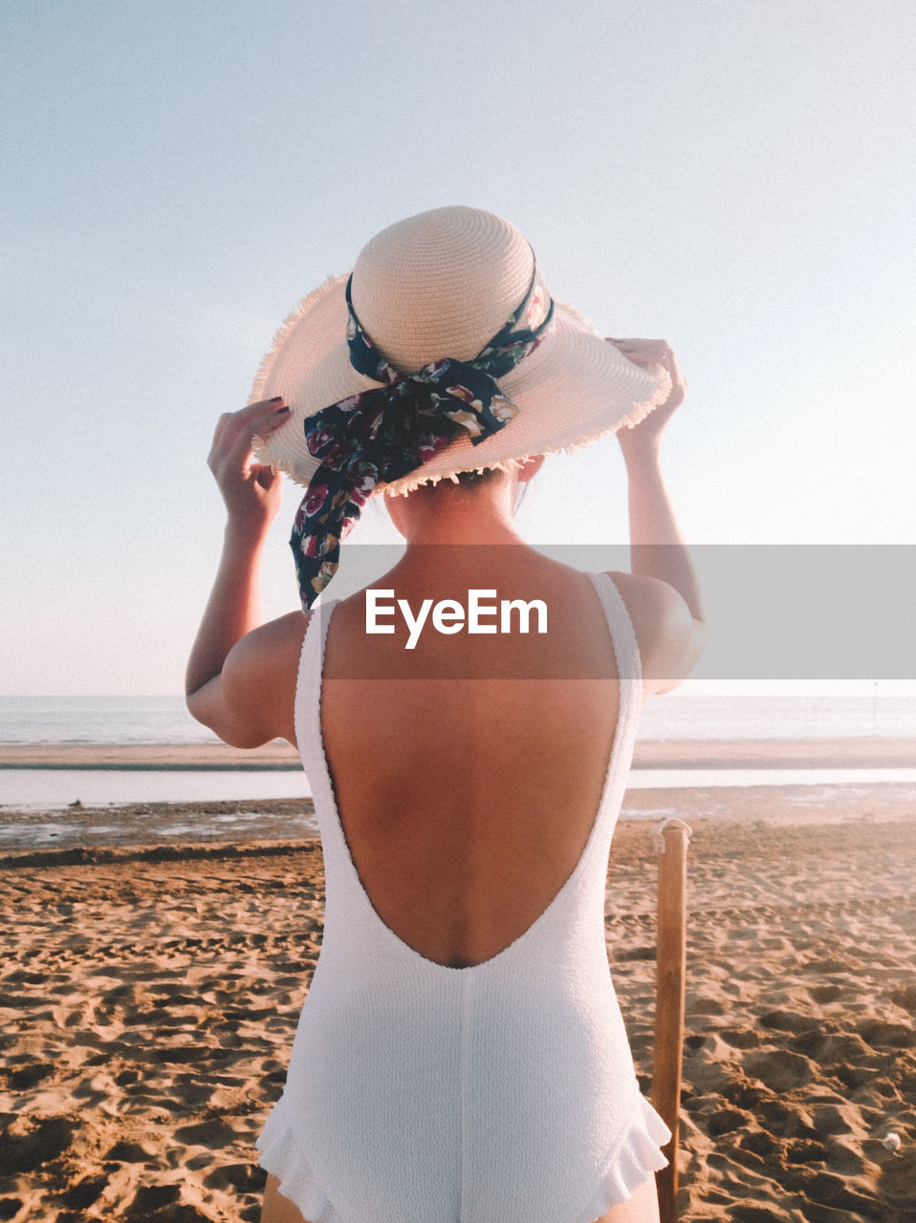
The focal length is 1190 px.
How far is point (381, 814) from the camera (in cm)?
95.1
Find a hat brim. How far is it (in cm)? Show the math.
Pixel: (539, 388)
Edge pixels: (252, 388), (667, 396)
Size in the image = √((667 - 252)² + (396 - 388)²) = 415 px
Physical size ≈ 39.5 cm
Depth = focal length · physical size / size in the image = 1190 · 39.5 / 415 = 113.3 cm
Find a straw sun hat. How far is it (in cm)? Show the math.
Pixel: (456, 321)
Edge pixels: (279, 332), (668, 375)
Size in the image = √((668 - 279)² + (375 - 332)²) = 391 px
Physical size ≈ 35.0 cm
Depth = focal length · physical size / size in the image = 1190 · 35.0 / 391 = 106.5 cm
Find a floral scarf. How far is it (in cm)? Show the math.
Pixel: (401, 428)
Edge pixels: (291, 538), (543, 287)
Size in the image = √((543 - 291)² + (538 - 287)²) = 356 px
Physical size ≈ 31.3 cm
Depth = focal length · physical size / size in the image = 1190 · 31.3 / 356 = 104.6 cm
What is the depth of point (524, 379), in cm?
108.9
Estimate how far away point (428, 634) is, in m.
0.98
